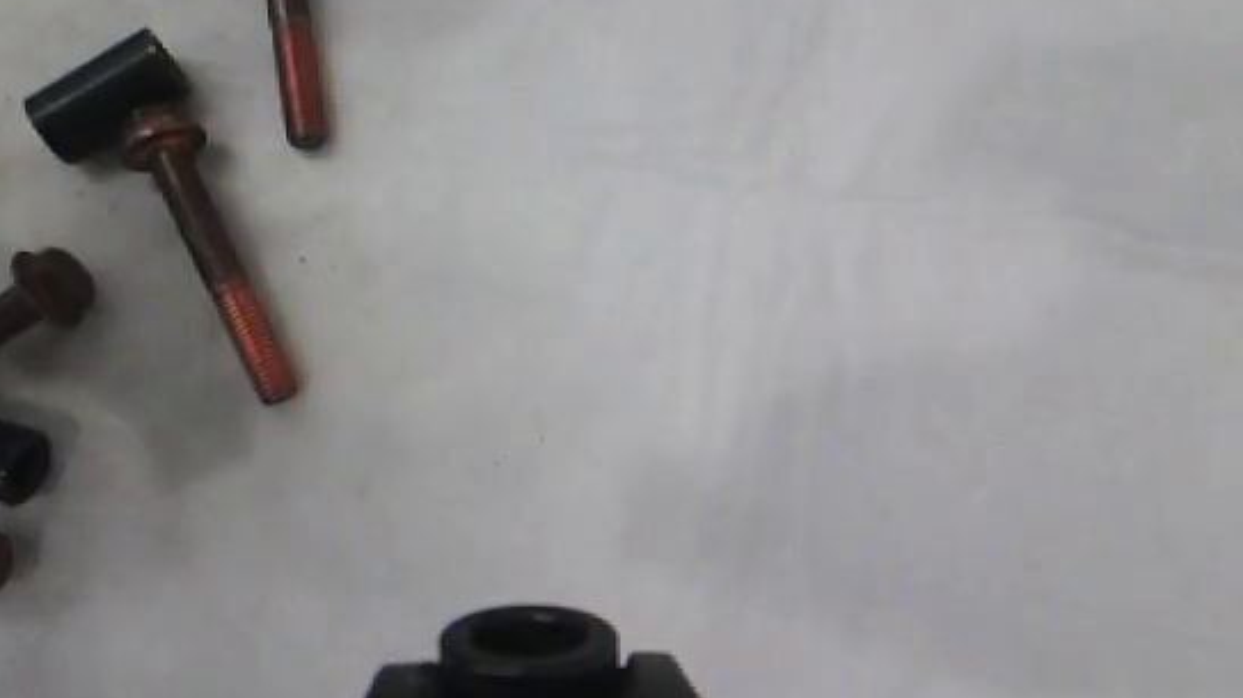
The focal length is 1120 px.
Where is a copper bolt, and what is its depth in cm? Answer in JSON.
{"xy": [161, 138], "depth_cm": 25.4}
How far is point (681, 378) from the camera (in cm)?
24.8
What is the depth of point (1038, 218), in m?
0.242
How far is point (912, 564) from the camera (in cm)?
23.8
